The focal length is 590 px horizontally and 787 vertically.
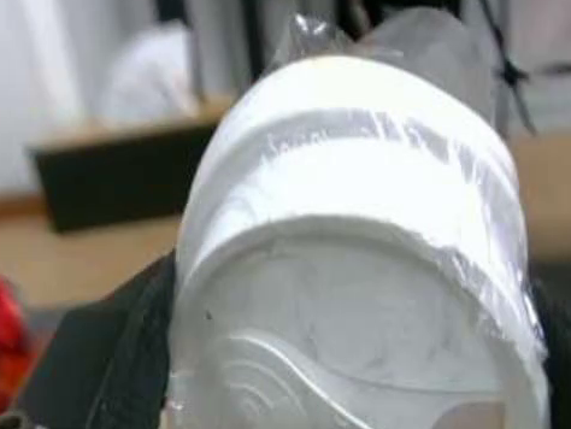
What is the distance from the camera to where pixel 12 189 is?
2.430 ft

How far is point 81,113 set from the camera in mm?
743

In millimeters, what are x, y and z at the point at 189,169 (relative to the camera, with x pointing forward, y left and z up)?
(625, 102, 35)

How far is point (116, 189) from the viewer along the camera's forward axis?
63.5cm

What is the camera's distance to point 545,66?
8.627 ft

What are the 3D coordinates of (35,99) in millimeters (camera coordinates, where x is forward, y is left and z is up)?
(702, 297, 101)

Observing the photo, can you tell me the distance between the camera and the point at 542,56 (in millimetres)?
2617

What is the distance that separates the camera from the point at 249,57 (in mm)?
1346

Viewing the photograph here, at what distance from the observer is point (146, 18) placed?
0.932 m

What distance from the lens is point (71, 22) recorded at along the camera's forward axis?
732 millimetres

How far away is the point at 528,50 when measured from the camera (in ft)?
8.583
